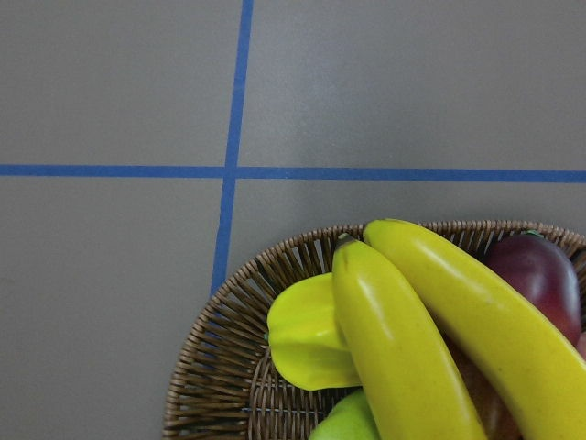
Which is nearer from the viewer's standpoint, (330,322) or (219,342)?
(330,322)

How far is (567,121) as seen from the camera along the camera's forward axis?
33.3cm

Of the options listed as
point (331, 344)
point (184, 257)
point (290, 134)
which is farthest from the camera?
point (290, 134)

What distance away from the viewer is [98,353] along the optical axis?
0.980 feet

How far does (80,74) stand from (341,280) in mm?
314

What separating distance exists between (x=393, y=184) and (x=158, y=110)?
20.3 cm

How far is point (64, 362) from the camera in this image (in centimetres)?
29.8

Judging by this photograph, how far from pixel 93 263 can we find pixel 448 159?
28.3 centimetres

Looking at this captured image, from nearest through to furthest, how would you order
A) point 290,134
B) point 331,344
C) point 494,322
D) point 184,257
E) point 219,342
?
1. point 494,322
2. point 331,344
3. point 219,342
4. point 184,257
5. point 290,134

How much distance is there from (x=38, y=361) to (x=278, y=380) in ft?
0.565

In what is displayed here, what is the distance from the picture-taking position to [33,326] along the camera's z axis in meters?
0.306

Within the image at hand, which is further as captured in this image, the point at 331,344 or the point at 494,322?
the point at 331,344

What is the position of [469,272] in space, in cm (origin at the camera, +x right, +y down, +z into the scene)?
(7.8, 2.4, 18.7)

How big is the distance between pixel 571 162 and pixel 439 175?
101mm

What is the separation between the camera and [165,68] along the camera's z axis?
36.8 centimetres

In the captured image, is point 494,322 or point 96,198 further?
point 96,198

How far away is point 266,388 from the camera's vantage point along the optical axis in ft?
0.914

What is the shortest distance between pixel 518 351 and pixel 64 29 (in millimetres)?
436

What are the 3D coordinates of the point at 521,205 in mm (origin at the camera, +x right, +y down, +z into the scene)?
(170, -9, 315)

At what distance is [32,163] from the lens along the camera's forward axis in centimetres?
34.7

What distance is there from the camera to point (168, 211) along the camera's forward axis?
0.328m

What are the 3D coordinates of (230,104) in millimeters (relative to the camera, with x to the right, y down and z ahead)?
(-53, -95, 354)

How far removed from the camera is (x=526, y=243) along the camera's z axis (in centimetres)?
24.6
